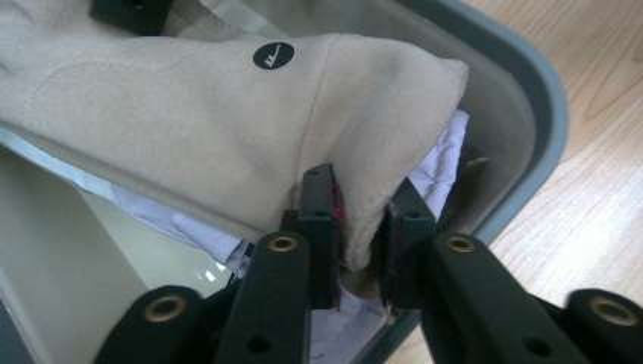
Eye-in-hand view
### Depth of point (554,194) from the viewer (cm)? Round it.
17 cm.

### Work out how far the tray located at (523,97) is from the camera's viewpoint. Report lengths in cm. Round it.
11 cm.

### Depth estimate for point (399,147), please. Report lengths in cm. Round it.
8 cm.

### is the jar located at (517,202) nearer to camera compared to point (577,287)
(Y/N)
Jar not visible.

